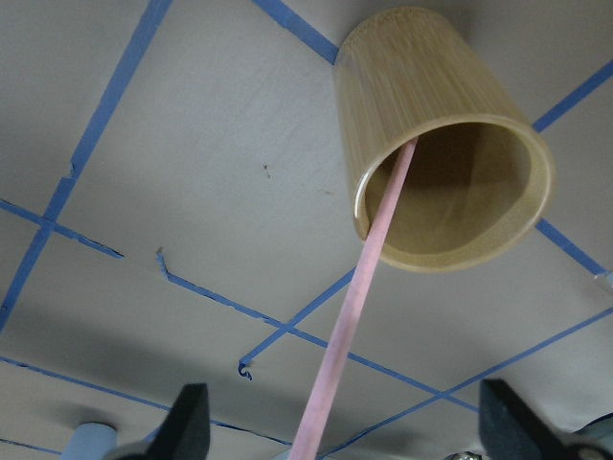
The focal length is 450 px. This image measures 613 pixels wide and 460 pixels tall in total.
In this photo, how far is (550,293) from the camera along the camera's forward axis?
1.417ft

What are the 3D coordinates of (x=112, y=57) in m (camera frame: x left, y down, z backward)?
(0.118, -0.105, -0.269)

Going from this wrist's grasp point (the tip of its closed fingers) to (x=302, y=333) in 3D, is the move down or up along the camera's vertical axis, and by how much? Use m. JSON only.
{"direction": "down", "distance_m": 0.052}

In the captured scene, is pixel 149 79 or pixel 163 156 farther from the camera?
pixel 163 156

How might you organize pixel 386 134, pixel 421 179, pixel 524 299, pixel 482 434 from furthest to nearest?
pixel 524 299, pixel 421 179, pixel 386 134, pixel 482 434

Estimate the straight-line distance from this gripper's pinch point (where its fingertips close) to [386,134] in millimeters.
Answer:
96

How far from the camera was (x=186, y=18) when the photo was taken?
10.02 inches

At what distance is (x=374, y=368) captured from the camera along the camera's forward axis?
0.52 meters

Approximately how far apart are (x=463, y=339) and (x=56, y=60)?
44.5 cm

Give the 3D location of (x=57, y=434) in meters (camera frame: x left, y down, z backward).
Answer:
(0.360, 0.294, -0.636)

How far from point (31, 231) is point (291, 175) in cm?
22.2

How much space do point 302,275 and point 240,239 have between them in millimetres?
70

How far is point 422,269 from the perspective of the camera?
0.21 metres

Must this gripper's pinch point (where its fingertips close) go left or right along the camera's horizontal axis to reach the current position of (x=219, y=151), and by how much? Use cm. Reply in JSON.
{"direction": "left", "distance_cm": 7.5}

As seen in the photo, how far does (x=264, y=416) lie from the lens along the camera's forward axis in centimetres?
60.2

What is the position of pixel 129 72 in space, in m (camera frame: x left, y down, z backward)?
(0.111, -0.098, -0.276)

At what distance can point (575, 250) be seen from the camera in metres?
0.39

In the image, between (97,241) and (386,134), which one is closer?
(386,134)

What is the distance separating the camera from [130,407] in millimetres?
579

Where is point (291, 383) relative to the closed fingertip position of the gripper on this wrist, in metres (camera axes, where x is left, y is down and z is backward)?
(0.032, 0.129, -0.382)

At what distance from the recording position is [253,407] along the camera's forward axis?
0.58 meters

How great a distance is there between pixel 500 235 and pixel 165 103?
8.56 inches

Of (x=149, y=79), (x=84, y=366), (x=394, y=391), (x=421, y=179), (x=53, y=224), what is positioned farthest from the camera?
(x=394, y=391)

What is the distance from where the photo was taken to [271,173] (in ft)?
1.08

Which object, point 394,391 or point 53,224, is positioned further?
point 394,391

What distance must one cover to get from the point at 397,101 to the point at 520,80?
15.0 centimetres

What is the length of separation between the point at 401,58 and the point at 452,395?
487 millimetres
